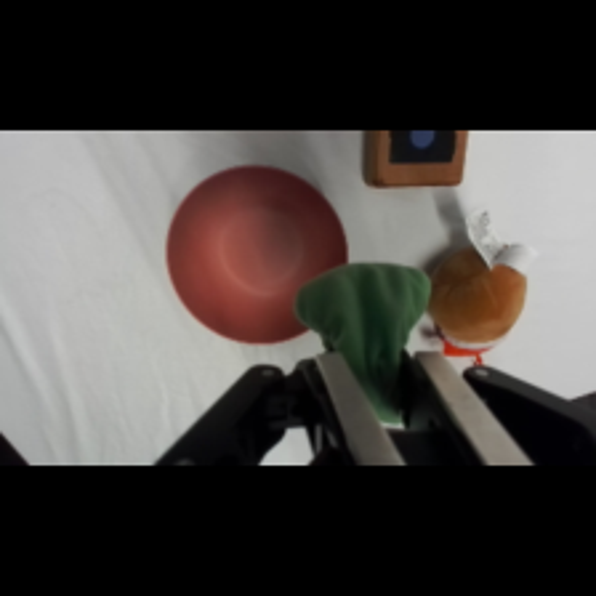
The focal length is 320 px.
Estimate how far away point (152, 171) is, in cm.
33.1
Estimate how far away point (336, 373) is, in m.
0.103
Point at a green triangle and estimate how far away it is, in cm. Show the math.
Position in the image: (368, 323)
Edge pixels: (307, 327), (406, 347)
Apparent span = √((406 − 307)² + (347 − 327)²) = 101 px
Actual span ≈ 4.2 cm
Distance from the camera = focal length × actual span ÷ apparent span = 320 × 4.2 ÷ 101 = 13.3 cm
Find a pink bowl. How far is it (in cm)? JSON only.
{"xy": [256, 251], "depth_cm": 35.8}
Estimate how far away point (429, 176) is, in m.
0.303
